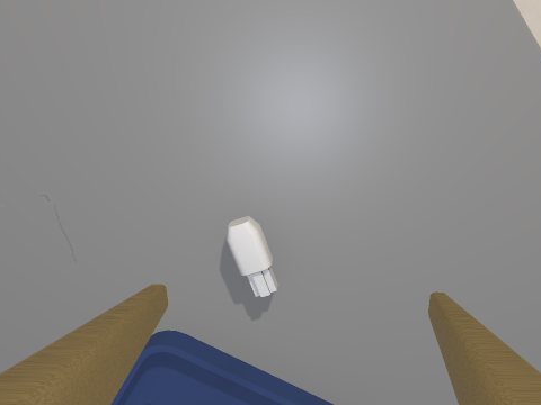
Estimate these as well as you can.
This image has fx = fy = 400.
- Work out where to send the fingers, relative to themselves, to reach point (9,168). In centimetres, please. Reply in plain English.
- 14.4 centimeters to the left, 3.3 centimeters up and 6.0 centimeters forward, gripper frame.
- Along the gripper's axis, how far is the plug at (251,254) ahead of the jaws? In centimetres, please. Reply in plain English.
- About 5.1 centimeters.
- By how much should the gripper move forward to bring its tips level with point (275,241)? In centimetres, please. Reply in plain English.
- 6.6 centimeters or so.
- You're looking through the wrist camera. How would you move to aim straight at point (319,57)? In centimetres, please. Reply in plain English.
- Just 0.6 centimeters to the right and 8.4 centimeters up.
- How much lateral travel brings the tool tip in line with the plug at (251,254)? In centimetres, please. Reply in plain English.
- Something like 2.7 centimeters to the left.
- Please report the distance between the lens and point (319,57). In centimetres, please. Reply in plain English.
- Its depth is about 18.0 centimeters.
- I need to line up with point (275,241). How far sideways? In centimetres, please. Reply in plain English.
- My estimate is 1.7 centimeters to the left.
